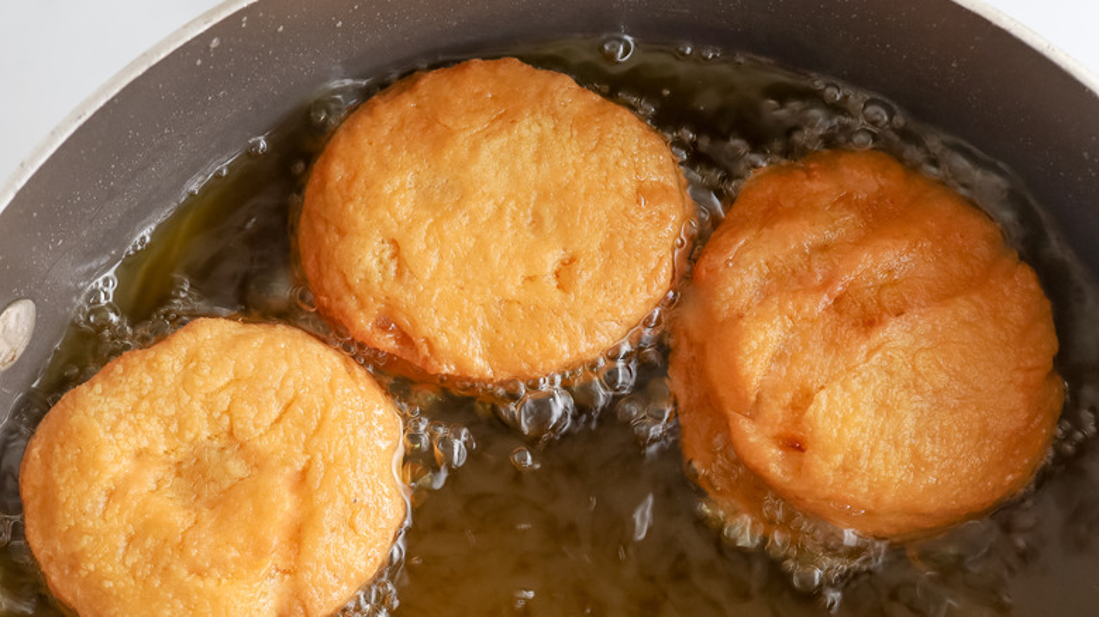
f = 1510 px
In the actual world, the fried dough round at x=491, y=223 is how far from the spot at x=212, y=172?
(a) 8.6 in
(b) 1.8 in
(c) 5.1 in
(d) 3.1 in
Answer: d
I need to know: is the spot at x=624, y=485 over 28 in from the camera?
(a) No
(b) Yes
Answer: a
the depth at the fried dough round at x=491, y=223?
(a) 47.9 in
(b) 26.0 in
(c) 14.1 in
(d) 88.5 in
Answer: c
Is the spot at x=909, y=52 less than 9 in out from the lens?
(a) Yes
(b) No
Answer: b
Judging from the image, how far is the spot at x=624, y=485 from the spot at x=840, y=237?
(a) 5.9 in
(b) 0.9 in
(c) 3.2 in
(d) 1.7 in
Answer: c
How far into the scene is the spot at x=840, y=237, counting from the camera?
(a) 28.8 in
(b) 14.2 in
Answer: b
